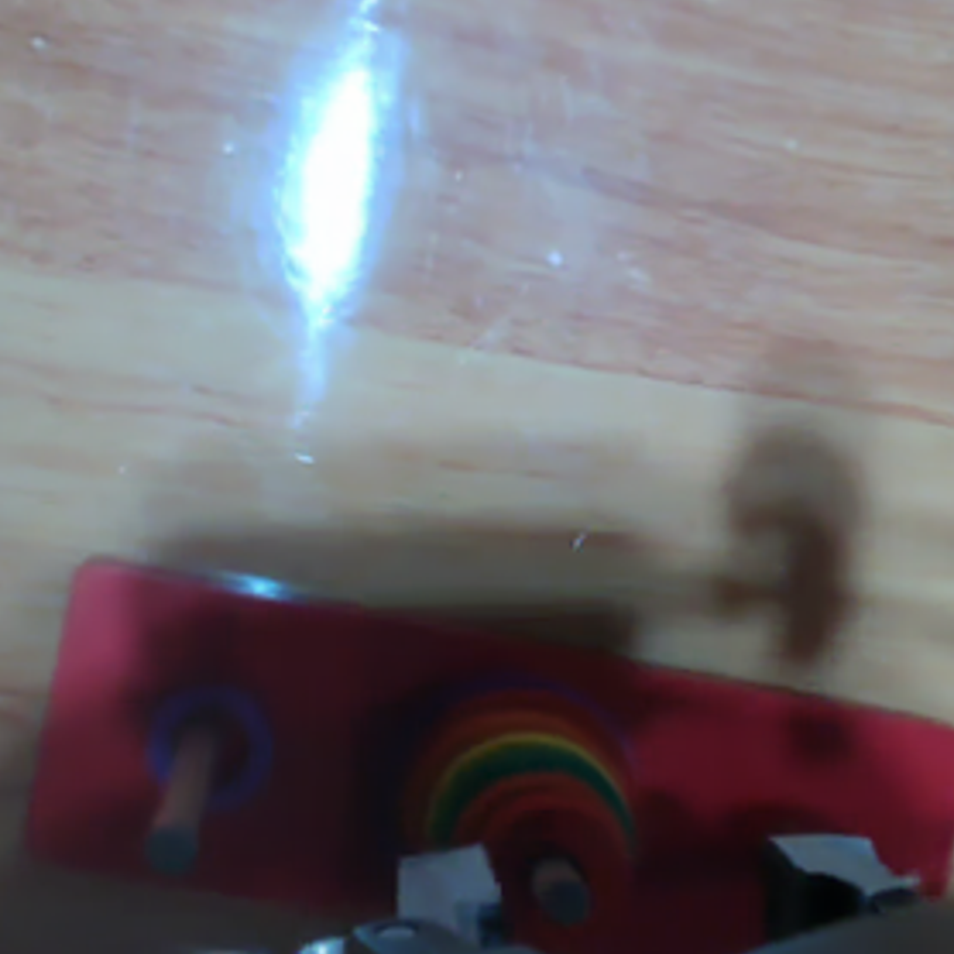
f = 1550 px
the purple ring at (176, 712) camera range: 0.301m.
